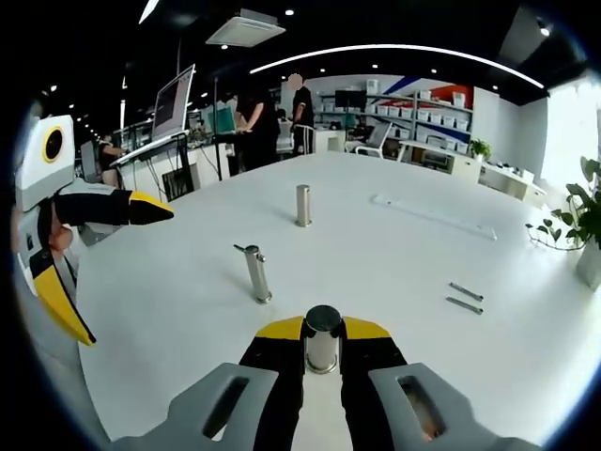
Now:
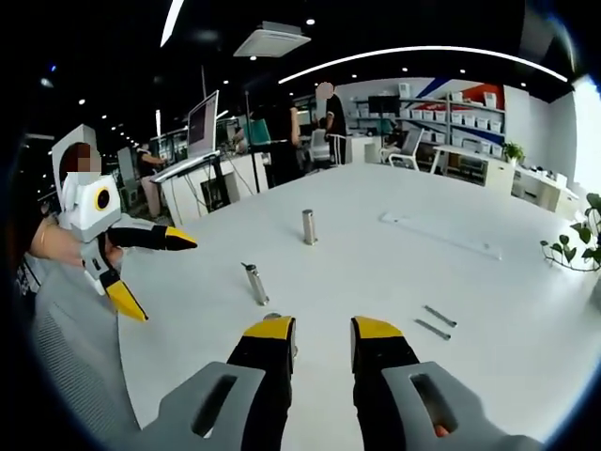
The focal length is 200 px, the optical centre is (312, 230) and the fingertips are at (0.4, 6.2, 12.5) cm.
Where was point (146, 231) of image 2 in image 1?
[103, 197]
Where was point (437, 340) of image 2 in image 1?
[470, 317]
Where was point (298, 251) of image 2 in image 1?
[291, 233]
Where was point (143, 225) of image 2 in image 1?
[100, 189]
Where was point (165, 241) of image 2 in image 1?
[128, 211]
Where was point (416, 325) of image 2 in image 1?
[447, 303]
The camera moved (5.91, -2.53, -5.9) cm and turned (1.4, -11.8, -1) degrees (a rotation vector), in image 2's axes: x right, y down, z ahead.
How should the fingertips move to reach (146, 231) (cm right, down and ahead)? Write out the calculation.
Same point in image 1: (103, 197)
Lens distortion: too large to triangulate
Depth by eye: about 19.3 cm
Right of the camera: about -21.8 cm
Down from the camera: about 0.2 cm
From the fingertips = (right, down, depth) - fingertips = (-21.8, 0.2, 19.3) - (0.4, 6.2, 12.5) = (-22.2, -6.0, 6.8) cm
Would closing now pinch that exact spot? no
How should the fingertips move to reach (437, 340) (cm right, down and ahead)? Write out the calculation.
Same point in image 1: (470, 317)
Lens distortion: too large to triangulate
Depth by eye: about 17.0 cm
Right of the camera: about 14.4 cm
Down from the camera: about 12.8 cm
From the fingertips = (right, down, depth) - fingertips = (14.4, 12.8, 17.0) - (0.4, 6.2, 12.5) = (14.0, 6.6, 4.5) cm
Would closing now pinch that exact spot? no
